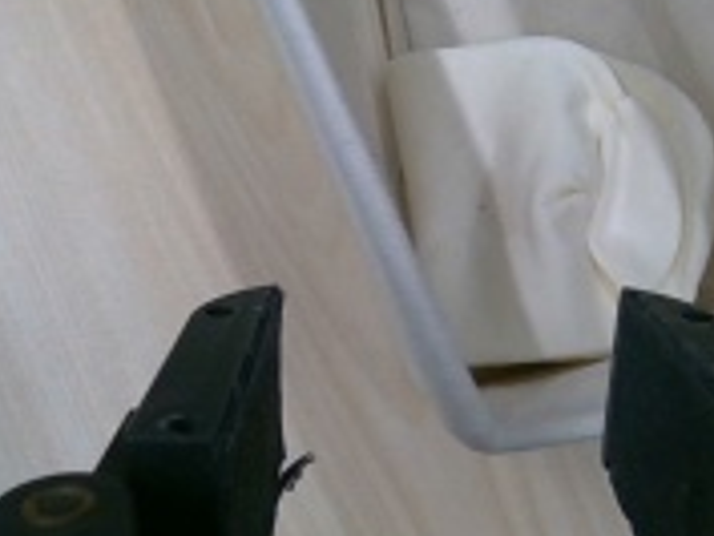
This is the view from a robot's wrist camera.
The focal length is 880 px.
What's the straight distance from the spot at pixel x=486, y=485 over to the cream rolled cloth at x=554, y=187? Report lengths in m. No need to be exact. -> approx. 0.10 m
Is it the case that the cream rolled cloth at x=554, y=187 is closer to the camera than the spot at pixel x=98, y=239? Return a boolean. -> true
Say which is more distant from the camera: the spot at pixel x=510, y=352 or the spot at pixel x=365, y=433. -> the spot at pixel x=365, y=433
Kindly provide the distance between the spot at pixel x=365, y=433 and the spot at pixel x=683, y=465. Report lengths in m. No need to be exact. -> approx. 0.18 m
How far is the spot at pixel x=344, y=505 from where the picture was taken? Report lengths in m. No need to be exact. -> approx. 0.26 m
